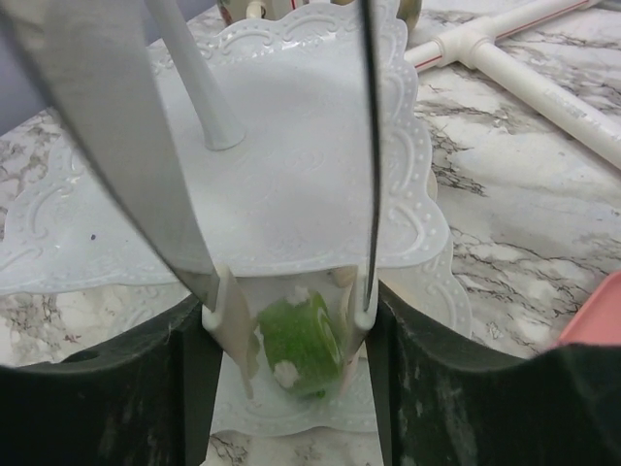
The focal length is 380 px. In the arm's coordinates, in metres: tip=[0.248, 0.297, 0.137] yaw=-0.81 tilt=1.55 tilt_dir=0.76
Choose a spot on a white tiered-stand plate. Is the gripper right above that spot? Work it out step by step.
White tiered-stand plate: at (281, 201)
Going straight down, the gripper lands at: (335, 380)
Gap right in the picture ≈ -0.004 m
Gap up in the picture ≈ 0.030 m
Picture right, in the arm's axes = (cos(yaw), sin(yaw)) = (cos(-0.81), sin(-0.81)) = (0.689, -0.724)
Picture up, in the arm's axes = (-sin(yaw), cos(yaw)) = (0.724, 0.689)
Move = gap right × picture right + gap up × picture up = -0.004 × (0.689, -0.724) + 0.030 × (0.724, 0.689) = (0.019, 0.024) m
New position = tip + move = (0.248, 0.297) + (0.019, 0.024) = (0.267, 0.321) m
Length of the move = √(0.019² + 0.024²) = 0.031 m
Lined up (within 0.02 m)? 0.031 ≥ 0.02, so no
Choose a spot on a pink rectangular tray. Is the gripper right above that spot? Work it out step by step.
Pink rectangular tray: at (596, 324)
Going straight down, the gripper lands at: (335, 380)
Gap right in the picture ≈ 0.165 m
Gap up in the picture ≈ 0.024 m
Picture right, in the arm's axes = (cos(yaw), sin(yaw)) = (cos(-0.81), sin(-0.81)) = (0.689, -0.724)
Picture up, in the arm's axes = (-sin(yaw), cos(yaw)) = (0.724, 0.689)
Move = gap right × picture right + gap up × picture up = 0.165 × (0.689, -0.724) + 0.024 × (0.724, 0.689) = (0.131, -0.103) m
New position = tip + move = (0.248, 0.297) + (0.131, -0.103) = (0.379, 0.194) m
Length of the move = √(0.131² + (-0.103)²) = 0.167 m
Lined up (within 0.02 m)? 0.167 ≥ 0.02, so no
